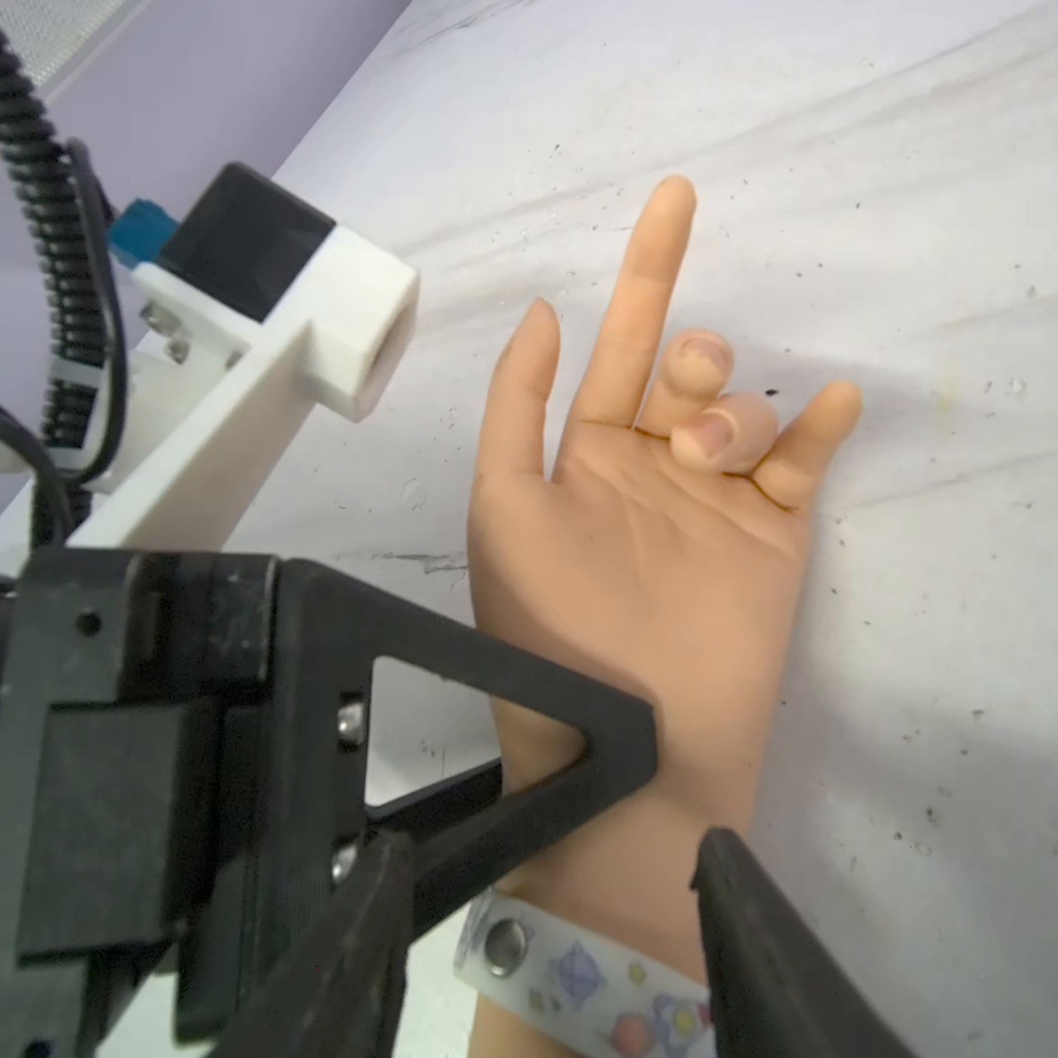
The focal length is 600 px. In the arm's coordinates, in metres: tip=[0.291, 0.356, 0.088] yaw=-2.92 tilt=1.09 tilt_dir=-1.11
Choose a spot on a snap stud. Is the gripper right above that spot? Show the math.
Snap stud: pixel (506, 938)
Where the gripper would land: (627, 886)
Offset right in the picture ≈ -0.022 m
Offset up in the picture ≈ -0.008 m
Picture right, in the arm's axes = (cos(yaw), sin(yaw)) = (cos(-2.92), sin(-2.92)) = (-0.976, -0.220)
Picture up, in the arm's axes = (-sin(yaw), cos(yaw)) = (0.220, -0.976)
Move = offset right · picture right + offset up · picture up = -0.022 · (-0.976, -0.220) + (-0.008) · (0.220, -0.976) = (0.020, 0.013) m
Target = tip + move = (0.291, 0.356) + (0.020, 0.013) = (0.311, 0.369) m
Distance to move = √(0.020² + 0.013²) = 0.024 m
Lined up (within 0.02 m)? 0.024 ≥ 0.02, so no
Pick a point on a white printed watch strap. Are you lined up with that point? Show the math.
White printed watch strap: pixel (583, 982)
Where the gripper would land: (627, 886)
Offset right in the picture ≈ -0.008 m
Offset up in the picture ≈ -0.016 m
Picture right, in the arm's axes = (cos(yaw), sin(yaw)) = (cos(-2.92), sin(-2.92)) = (-0.976, -0.220)
Picture up, in the arm's axes = (-sin(yaw), cos(yaw)) = (0.220, -0.976)
Move = offset right · picture right + offset up · picture up = -0.008 · (-0.976, -0.220) + (-0.016) · (0.220, -0.976) = (0.004, 0.017) m
Target = tip + move = (0.291, 0.356) + (0.004, 0.017) = (0.295, 0.373) m
Distance to move = √(0.004² + 0.017²) = 0.017 m
Lined up (within 0.02 m)? 0.017 < 0.02, so yes
